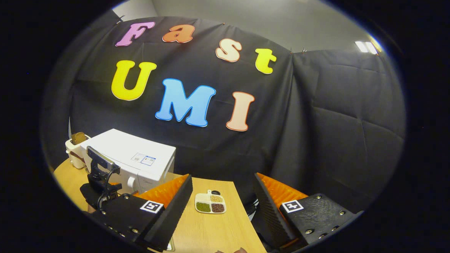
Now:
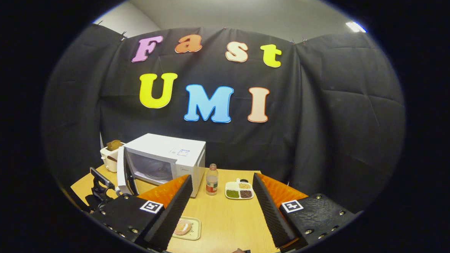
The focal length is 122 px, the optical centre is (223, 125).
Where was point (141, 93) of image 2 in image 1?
[113, 81]
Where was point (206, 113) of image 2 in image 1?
[181, 113]
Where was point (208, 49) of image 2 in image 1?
[198, 42]
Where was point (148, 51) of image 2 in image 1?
[134, 36]
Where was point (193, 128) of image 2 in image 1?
[164, 129]
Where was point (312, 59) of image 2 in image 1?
[308, 72]
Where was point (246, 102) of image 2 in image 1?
[227, 107]
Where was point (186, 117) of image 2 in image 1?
[157, 115]
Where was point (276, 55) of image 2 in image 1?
[270, 61]
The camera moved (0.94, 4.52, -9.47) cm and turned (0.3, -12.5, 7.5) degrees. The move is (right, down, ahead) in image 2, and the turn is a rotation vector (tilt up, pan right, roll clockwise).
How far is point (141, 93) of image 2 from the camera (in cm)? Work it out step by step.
Same point in image 1: (113, 81)
Lens distortion: too large to triangulate
Estimated depth ~ 78.3 cm
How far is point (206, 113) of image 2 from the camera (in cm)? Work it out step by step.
Same point in image 1: (181, 113)
Lens distortion: small
Corrected for the turn = (181, 113) rotated by (-0.3, 12.5, -7.5) degrees = (208, 118)
Parallax in y = 118 - 113 = 5 px, too small to triangulate
Estimated depth ~ 84.0 cm
